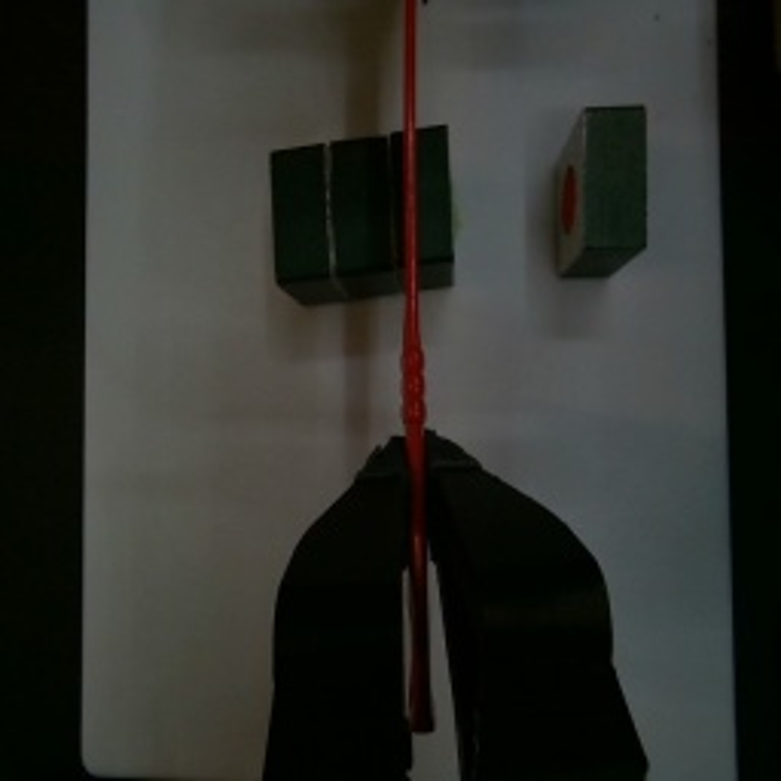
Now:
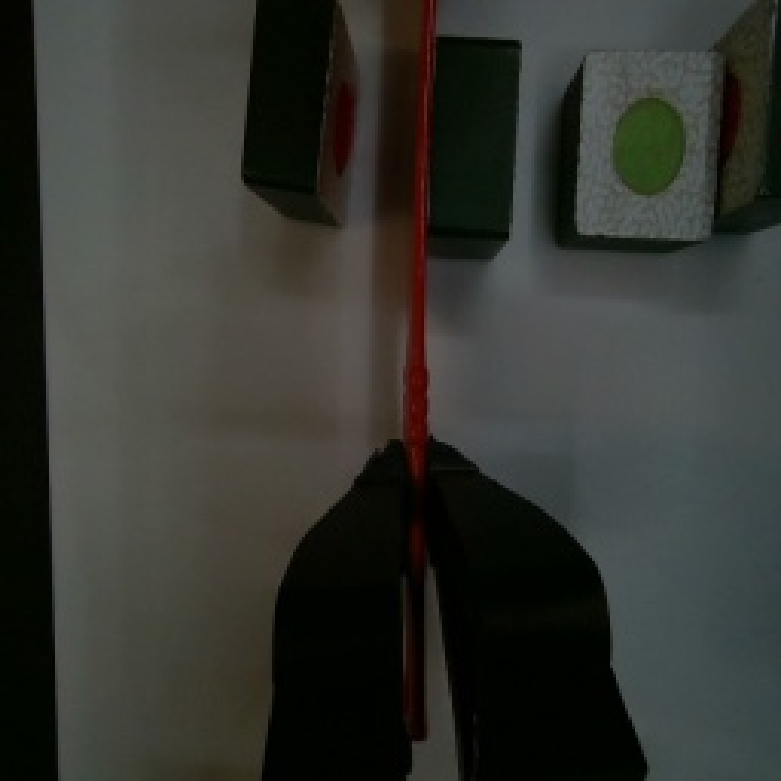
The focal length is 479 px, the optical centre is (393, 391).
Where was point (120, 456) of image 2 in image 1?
[141, 463]
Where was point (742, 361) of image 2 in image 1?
[636, 366]
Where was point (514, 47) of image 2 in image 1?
[438, 138]
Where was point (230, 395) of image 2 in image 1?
[232, 409]
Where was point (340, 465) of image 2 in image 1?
[321, 463]
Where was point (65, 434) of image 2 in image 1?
[96, 447]
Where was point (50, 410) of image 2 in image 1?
[84, 428]
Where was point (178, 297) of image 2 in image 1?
[192, 333]
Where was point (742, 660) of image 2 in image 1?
[652, 610]
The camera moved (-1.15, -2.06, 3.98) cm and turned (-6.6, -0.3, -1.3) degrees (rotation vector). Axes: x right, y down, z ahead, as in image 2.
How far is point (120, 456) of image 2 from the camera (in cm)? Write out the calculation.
Same point in image 1: (141, 463)
Lens distortion: small, but non-square pixels can throw off triangulation
Estimated depth ≈ 17.3 cm
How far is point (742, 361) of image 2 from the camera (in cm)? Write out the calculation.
Same point in image 1: (636, 366)
Lens distortion: small
With the camera's turn undone = (636, 366) rotated by (6.6, 0.3, 1.3) degrees = (643, 316)
Parallax in x = 643 - 742 = -99 px
Pixels from centre = 643 - 393 = 250 px
Depth = (focal length · move right - pixels from centre · move ahead) / parallax = (479 · (-1.15) - 250 · 3.98) / (-99) = (-550.85 - 995) / (-99) = -1545.85 / (-99) = 15.6 cm
